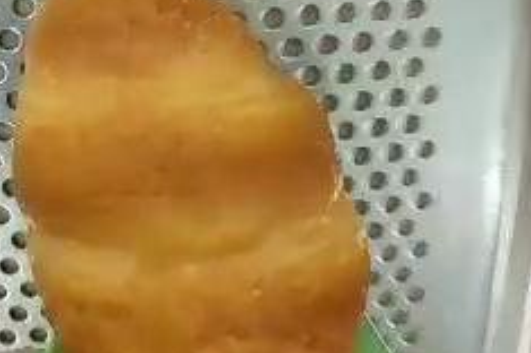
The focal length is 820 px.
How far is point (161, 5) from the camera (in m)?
0.110
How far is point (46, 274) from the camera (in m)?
0.104
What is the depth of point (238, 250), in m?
0.099
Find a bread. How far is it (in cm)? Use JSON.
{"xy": [199, 259], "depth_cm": 9.9}
